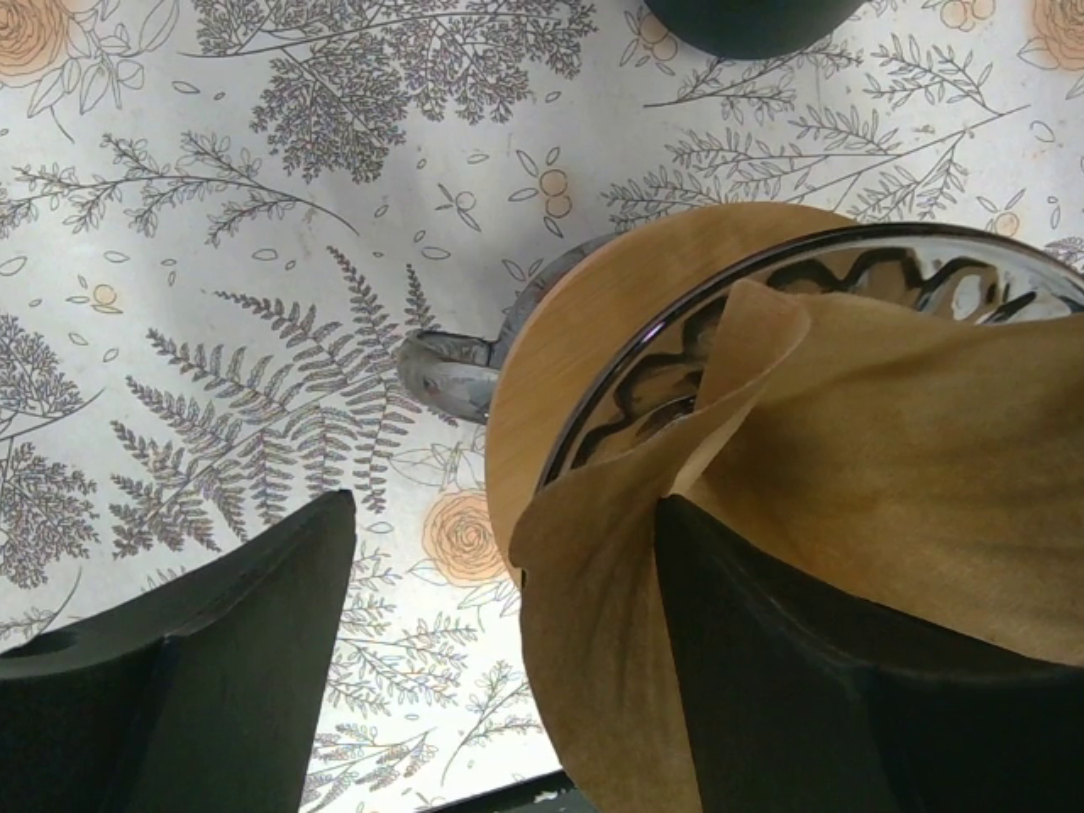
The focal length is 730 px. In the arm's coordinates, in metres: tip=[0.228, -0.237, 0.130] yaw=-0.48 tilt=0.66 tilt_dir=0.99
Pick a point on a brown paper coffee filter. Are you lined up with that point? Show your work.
Brown paper coffee filter: pixel (969, 466)
Going straight down, the gripper lands at: (506, 505)
Error right in the image ≈ 0.084 m
Error up in the image ≈ 0.012 m
Image right, in the arm's axes = (cos(yaw), sin(yaw)) = (cos(-0.48), sin(-0.48)) = (0.887, -0.462)
Image up, in the arm's axes = (-sin(yaw), cos(yaw)) = (0.462, 0.887)
Move = error right × image right + error up × image up = 0.084 × (0.887, -0.462) + 0.012 × (0.462, 0.887) = (0.080, -0.028) m
New position = tip + move = (0.228, -0.237) + (0.080, -0.028) = (0.308, -0.265) m
Distance to move = √(0.080² + (-0.028)²) = 0.085 m
Lined up (within 0.02 m)? 0.085 ≥ 0.02, so no
